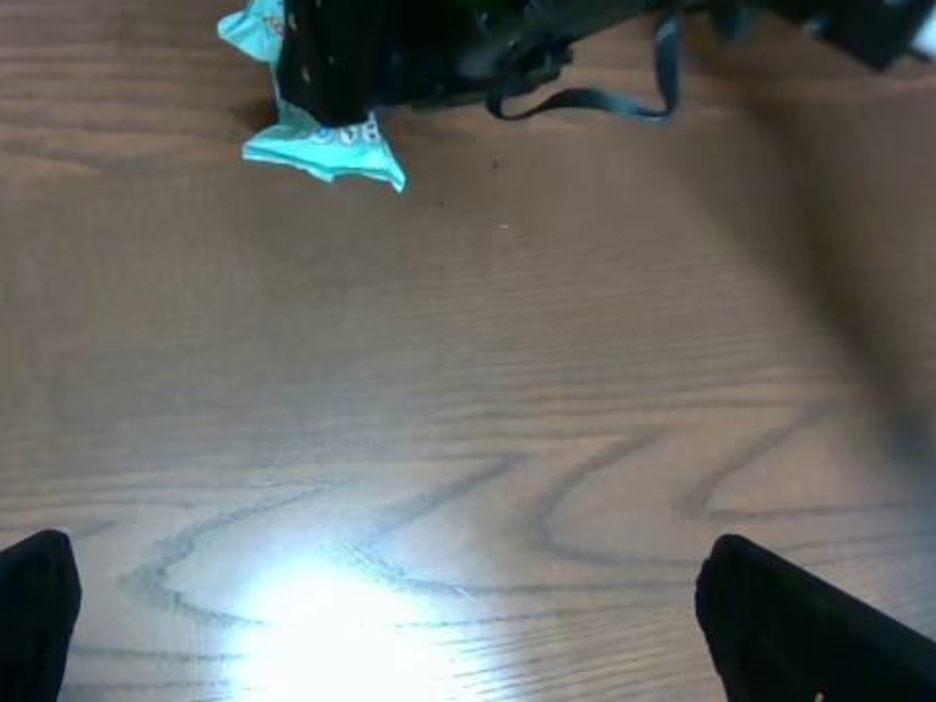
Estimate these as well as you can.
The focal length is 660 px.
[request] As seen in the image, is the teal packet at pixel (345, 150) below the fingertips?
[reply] No
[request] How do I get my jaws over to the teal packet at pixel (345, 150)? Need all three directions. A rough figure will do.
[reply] Left by 2 centimetres, up by 1 centimetre and forward by 26 centimetres
